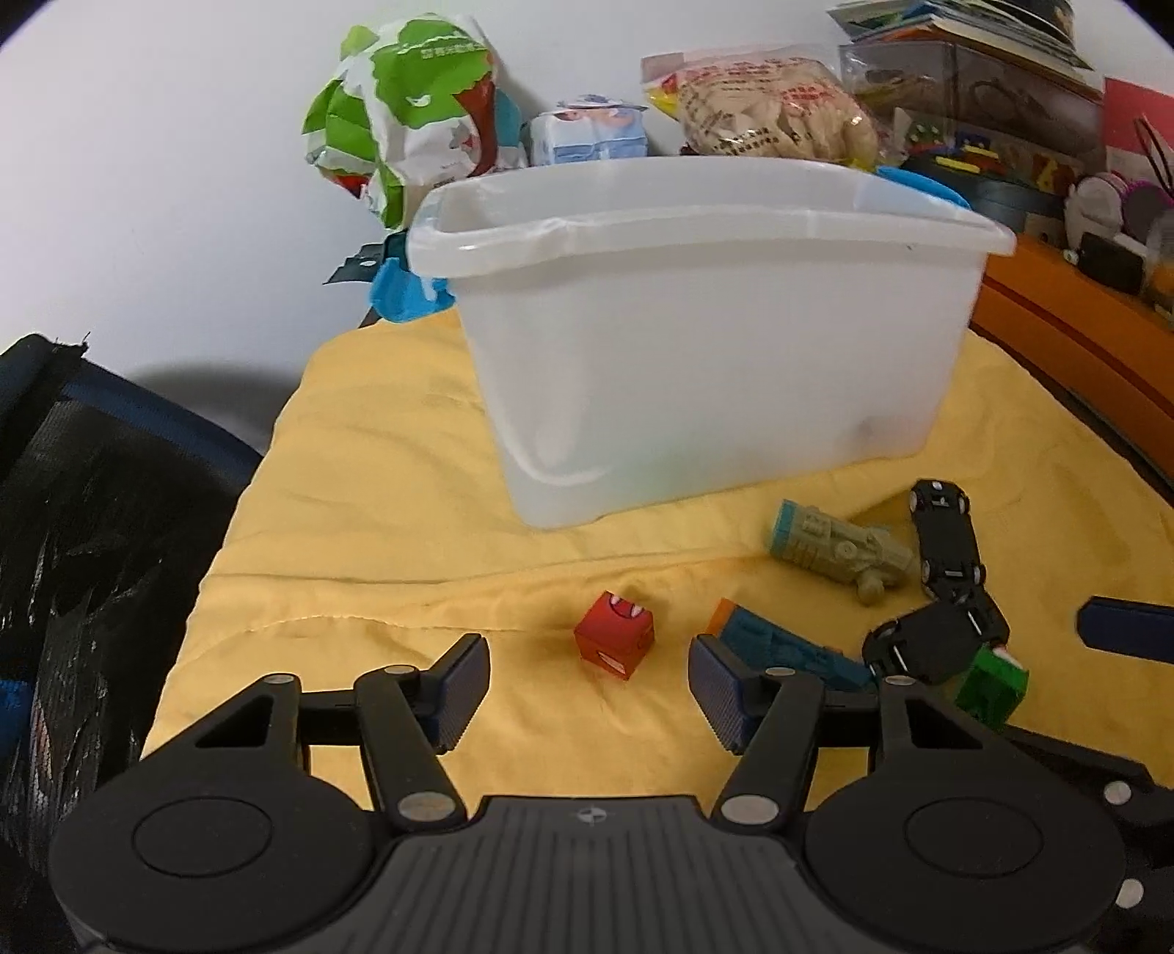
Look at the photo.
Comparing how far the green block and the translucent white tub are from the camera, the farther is the translucent white tub.
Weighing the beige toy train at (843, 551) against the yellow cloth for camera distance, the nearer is the beige toy train.
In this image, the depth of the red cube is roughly 0.19m.
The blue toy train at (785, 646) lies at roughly 0.18m from the camera.
